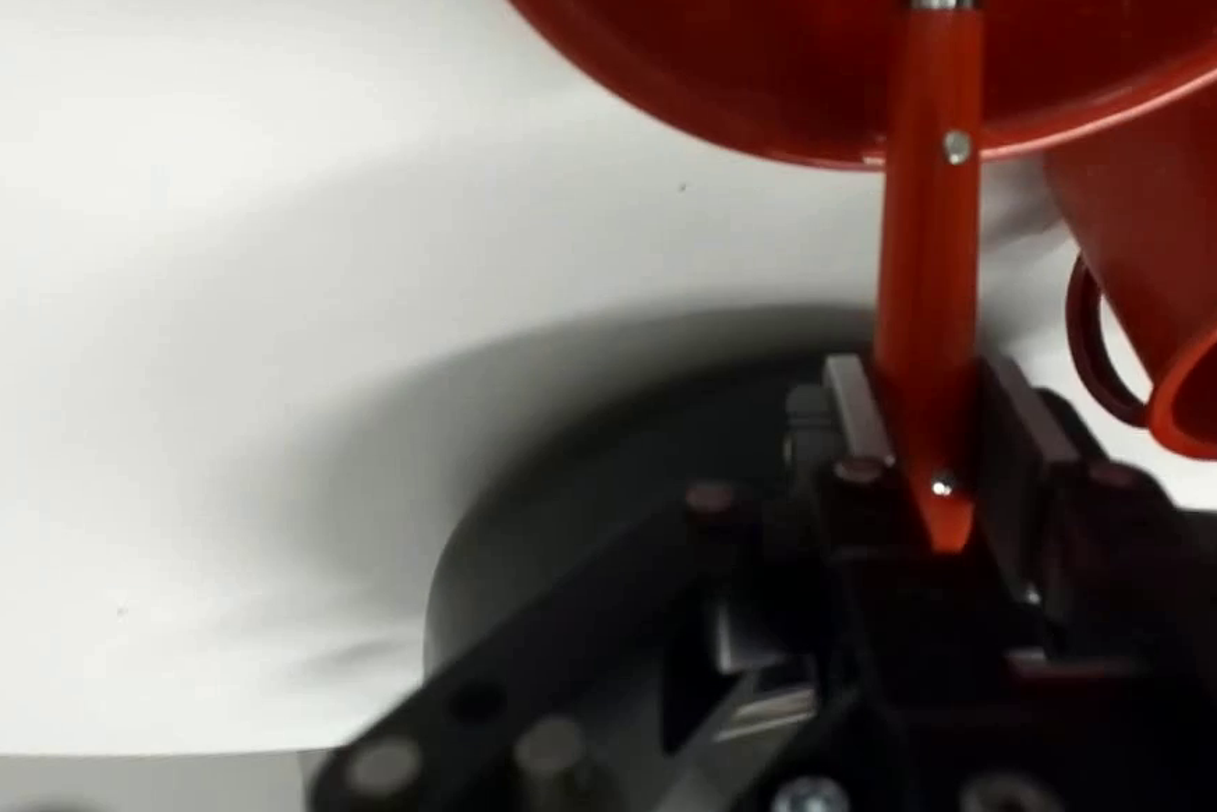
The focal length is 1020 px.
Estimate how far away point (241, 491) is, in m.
0.307
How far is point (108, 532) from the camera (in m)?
0.308
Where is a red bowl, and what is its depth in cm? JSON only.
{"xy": [701, 59], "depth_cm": 16.3}
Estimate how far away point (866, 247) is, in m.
0.277
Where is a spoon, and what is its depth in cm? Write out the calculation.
Location: (934, 225)
Edges: (884, 179), (980, 182)
Apparent size = √((980 − 884)² + (182 − 179)²) = 96 px
Actual size ≈ 1.4 cm
Distance = focal length × actual size ÷ apparent size = 1020 × 1.4 ÷ 96 = 14.9 cm
